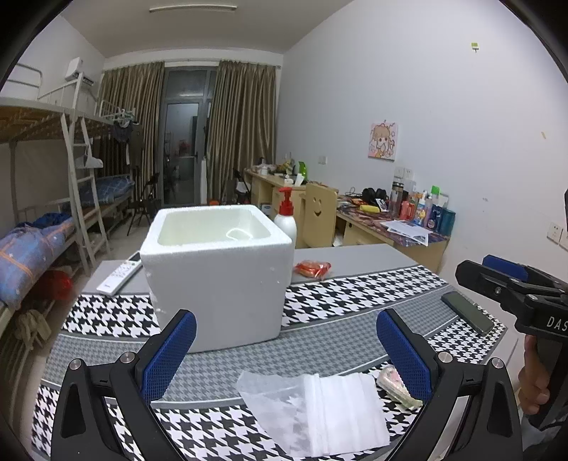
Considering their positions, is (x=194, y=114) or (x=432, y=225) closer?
(x=432, y=225)

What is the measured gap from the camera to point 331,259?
1.945 feet

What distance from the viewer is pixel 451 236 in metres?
1.023

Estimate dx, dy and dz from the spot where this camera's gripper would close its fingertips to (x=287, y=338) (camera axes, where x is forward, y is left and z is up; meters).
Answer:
(0.187, -0.002, -0.107)

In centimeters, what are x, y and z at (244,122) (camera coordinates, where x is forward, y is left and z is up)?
(330.0, 70.5, 214.7)

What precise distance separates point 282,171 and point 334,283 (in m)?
2.694

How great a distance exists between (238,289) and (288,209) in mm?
205

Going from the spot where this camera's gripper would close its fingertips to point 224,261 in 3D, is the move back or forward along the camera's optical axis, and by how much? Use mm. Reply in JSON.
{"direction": "forward", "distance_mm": 97}

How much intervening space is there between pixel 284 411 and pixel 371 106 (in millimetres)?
2023

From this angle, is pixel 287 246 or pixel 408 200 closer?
pixel 287 246

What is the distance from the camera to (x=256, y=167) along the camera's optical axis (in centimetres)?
306.0

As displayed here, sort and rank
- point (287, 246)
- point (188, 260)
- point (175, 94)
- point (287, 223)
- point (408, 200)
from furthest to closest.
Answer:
point (175, 94) → point (408, 200) → point (287, 223) → point (287, 246) → point (188, 260)

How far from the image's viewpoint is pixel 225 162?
3.437 m

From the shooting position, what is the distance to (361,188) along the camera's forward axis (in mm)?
1779

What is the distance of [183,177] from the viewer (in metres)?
3.459

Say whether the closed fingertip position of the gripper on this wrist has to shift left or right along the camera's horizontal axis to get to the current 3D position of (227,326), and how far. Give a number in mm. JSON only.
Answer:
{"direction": "left", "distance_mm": 75}

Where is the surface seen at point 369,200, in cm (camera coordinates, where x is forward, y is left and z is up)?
(139.8, -57.3, 32.1)

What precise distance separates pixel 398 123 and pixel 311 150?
1.360 metres

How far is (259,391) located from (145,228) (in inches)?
120.33

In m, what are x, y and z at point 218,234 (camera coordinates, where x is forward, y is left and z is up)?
(0.373, 0.118, 0.021)

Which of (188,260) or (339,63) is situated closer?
(188,260)

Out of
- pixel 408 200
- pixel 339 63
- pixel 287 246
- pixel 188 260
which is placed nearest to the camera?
pixel 188 260

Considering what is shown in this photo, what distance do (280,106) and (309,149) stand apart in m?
1.498

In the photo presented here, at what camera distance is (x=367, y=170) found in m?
1.665

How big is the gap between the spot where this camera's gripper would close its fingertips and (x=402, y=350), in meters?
0.074

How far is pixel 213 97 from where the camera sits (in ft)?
9.546

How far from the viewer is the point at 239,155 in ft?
11.492
